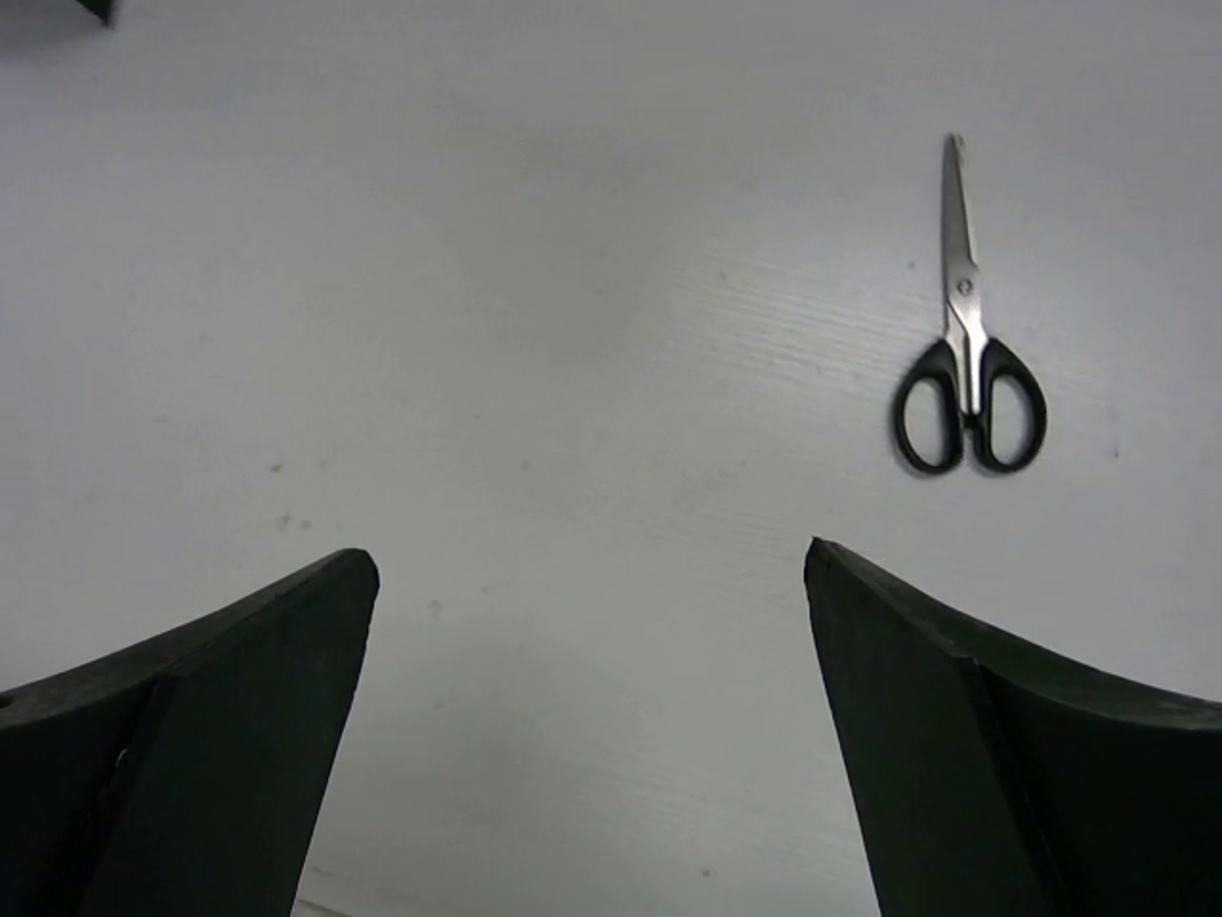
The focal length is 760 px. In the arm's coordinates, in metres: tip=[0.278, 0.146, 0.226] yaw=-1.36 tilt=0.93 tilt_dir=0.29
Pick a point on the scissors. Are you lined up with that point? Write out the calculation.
Scissors: pixel (965, 362)
Spot straight below the gripper: (652, 527)
Offset right in the image ≈ 0.142 m
Offset up in the image ≈ 0.073 m
Image right, in the arm's axes = (cos(yaw), sin(yaw)) = (cos(-1.36), sin(-1.36)) = (0.209, -0.978)
Image up, in the arm's axes = (-sin(yaw), cos(yaw)) = (0.978, 0.209)
Move = offset right * image right + offset up * image up = 0.142 * (0.209, -0.978) + 0.073 * (0.978, 0.209) = (0.101, -0.124) m
Target = tip + move = (0.278, 0.146) + (0.101, -0.124) = (0.379, 0.022) m
Distance to move = sqrt(0.101^2 + (-0.124)^2) = 0.160 m
Lined up (within 0.02 m)? 0.160 >= 0.02, so no
